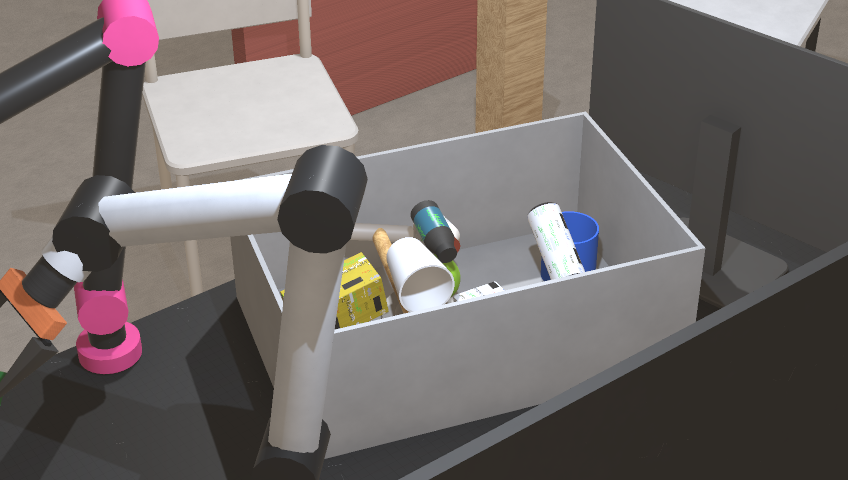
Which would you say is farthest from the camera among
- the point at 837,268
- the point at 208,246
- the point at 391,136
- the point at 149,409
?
the point at 391,136

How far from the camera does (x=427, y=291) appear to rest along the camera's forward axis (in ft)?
6.940

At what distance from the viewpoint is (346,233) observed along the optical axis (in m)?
1.562

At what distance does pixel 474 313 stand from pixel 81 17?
312.2 centimetres

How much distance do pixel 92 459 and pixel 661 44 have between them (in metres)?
1.048

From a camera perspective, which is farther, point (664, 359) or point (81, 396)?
point (81, 396)

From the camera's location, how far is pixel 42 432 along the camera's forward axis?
6.743ft

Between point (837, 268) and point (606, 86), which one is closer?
point (837, 268)

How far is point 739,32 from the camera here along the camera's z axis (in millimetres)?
2105

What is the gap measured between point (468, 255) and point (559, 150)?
0.229 m

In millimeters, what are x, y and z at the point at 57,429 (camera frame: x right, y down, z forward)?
(-525, 271, 2060)

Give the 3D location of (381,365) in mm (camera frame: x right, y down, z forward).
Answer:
(-57, 170, 1945)

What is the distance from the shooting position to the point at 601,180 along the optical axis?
2.315 meters

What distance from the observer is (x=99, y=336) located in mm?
2135

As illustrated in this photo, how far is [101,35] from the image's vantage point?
1.854m

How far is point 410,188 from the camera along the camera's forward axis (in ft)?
7.523

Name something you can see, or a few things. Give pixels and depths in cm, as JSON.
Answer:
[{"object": "monitor", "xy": [726, 130], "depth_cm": 217.2}, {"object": "cup", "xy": [421, 282], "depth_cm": 213.0}]

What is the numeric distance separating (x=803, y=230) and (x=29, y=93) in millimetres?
1151
